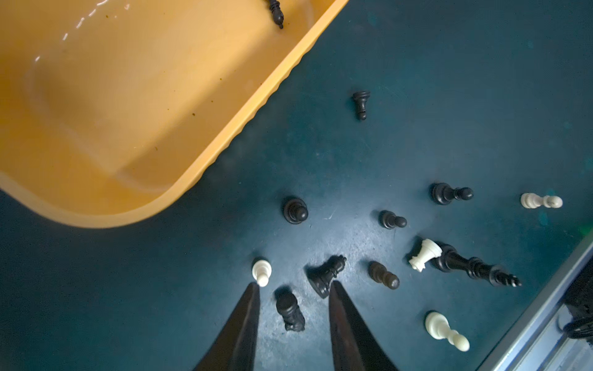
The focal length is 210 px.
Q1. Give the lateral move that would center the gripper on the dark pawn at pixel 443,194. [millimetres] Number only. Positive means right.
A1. +144

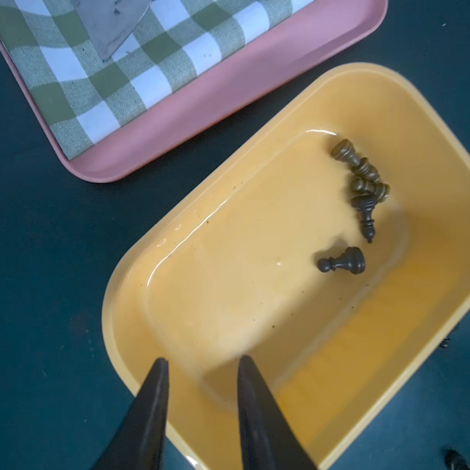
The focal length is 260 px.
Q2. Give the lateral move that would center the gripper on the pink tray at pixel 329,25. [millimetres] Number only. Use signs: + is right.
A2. +107

